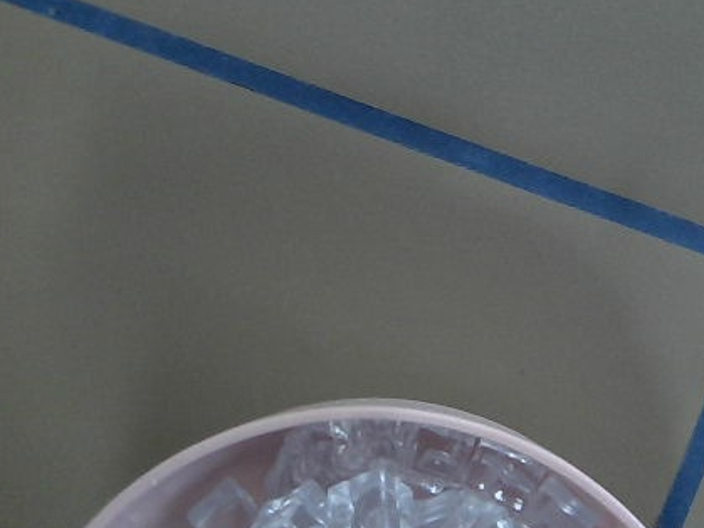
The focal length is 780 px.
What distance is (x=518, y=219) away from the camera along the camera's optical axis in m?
0.292

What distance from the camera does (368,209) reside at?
29.7 cm

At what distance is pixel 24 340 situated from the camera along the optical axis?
0.315 m

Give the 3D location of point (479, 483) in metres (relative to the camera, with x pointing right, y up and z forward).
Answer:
(0.042, -0.072, 0.253)

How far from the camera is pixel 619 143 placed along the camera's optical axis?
286 millimetres

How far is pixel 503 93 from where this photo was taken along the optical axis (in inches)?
11.35

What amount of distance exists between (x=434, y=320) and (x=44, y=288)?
15.2cm

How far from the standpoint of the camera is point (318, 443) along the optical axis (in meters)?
0.258

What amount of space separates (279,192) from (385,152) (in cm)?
4.3

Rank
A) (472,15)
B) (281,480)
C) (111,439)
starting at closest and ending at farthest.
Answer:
(281,480) < (472,15) < (111,439)

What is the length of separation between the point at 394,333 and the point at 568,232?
7.7 centimetres

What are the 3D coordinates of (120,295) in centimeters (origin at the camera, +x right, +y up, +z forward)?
(-8.9, -1.2, 31.0)

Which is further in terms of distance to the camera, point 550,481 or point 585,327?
point 585,327

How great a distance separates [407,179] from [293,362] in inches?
3.30

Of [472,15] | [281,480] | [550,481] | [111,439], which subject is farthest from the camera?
[111,439]

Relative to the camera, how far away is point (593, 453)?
297 millimetres

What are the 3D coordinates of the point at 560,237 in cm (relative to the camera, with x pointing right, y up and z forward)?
(7.9, 1.0, 29.1)

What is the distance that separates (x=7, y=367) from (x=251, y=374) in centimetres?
9.6

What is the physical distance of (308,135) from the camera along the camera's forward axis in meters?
0.297

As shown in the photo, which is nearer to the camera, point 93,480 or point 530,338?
point 530,338

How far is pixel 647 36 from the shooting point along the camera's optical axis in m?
0.281

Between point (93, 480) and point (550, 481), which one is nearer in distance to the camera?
point (550, 481)

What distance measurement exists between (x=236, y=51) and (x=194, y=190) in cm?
5.5
